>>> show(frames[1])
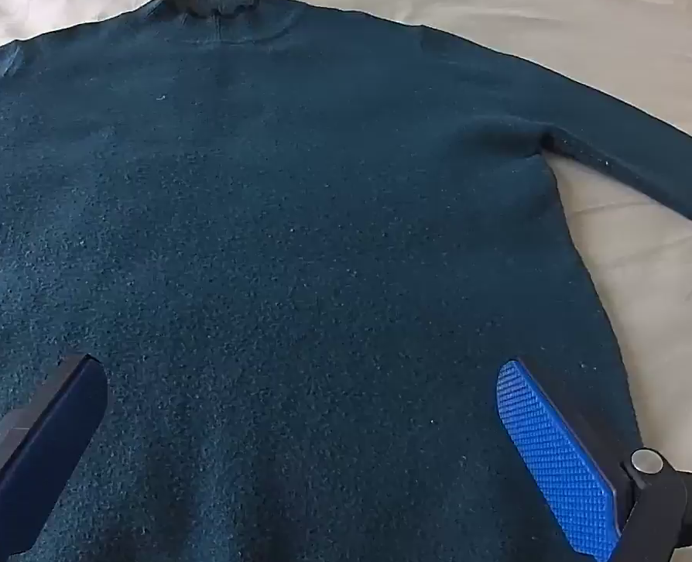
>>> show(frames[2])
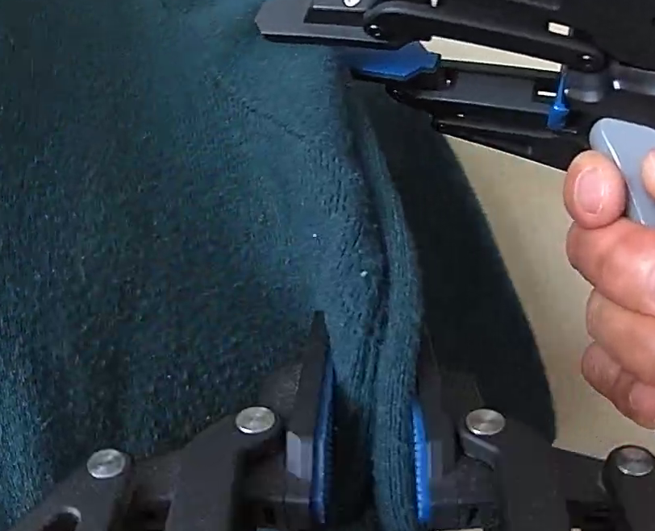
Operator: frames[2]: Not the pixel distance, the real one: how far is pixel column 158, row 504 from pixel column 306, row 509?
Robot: 1.0 inches.
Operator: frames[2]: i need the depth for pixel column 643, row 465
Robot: 2.7 inches.
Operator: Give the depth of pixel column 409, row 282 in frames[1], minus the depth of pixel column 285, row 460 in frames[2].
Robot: 6.4 inches.
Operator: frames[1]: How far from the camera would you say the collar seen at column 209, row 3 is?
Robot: 15.0 inches.
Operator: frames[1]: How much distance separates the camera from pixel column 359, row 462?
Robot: 7.5 inches.
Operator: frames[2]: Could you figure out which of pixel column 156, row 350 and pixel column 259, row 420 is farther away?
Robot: Pixel column 156, row 350.
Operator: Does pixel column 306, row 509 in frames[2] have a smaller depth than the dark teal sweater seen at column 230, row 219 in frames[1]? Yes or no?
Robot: Yes.
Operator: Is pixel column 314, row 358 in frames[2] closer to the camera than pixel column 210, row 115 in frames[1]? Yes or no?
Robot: Yes.
